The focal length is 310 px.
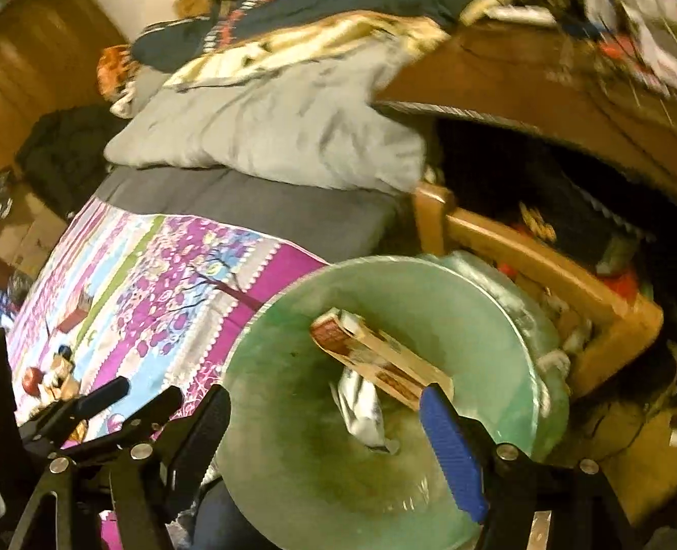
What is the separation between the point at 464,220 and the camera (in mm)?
269

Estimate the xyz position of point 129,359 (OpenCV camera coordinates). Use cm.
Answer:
(-31.8, 12.1, 38.7)

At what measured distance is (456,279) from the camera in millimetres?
227

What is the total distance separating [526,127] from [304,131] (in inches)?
11.05

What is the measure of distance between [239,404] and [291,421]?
60 millimetres

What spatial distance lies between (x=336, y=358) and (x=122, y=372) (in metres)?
0.336

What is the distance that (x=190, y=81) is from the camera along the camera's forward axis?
2.340 ft

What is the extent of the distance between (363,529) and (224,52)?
0.987 m

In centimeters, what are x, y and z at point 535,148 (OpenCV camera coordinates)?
(32.0, -21.5, 40.9)

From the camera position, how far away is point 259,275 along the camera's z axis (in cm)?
37.0

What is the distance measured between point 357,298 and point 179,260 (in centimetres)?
34.2

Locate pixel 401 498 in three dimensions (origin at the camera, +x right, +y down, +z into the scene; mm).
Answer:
(63, 209, 237)

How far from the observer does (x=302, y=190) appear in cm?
44.4

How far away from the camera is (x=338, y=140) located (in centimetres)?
37.0

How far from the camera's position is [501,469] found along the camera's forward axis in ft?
0.209

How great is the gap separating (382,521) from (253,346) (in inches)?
7.73

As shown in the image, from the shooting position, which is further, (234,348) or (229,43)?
(229,43)

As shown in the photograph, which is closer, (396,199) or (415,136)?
(415,136)

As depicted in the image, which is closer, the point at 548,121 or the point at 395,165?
the point at 548,121

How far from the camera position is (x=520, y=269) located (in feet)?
0.815

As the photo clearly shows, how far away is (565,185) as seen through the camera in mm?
362

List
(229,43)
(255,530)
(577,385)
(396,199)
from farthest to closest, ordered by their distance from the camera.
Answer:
(229,43), (396,199), (577,385), (255,530)

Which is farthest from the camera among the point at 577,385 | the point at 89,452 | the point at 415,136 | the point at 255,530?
the point at 415,136
